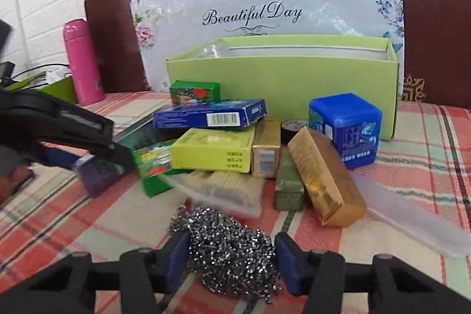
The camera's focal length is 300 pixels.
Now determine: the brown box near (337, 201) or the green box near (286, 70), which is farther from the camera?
Of the brown box near (337, 201) and the green box near (286, 70), the one with the larger depth is the green box.
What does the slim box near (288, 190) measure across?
The width across the slim box near (288, 190) works out to 2.0 centimetres.
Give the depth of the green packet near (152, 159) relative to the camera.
The green packet near (152, 159) lies at roughly 29.3 centimetres from the camera.
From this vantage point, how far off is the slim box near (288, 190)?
The range from the camera to the slim box near (288, 190) is 22.1 centimetres.
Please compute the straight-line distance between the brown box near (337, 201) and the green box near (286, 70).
The real-world distance between the brown box near (337, 201) and the green box near (286, 70) is approximately 16.8 centimetres.
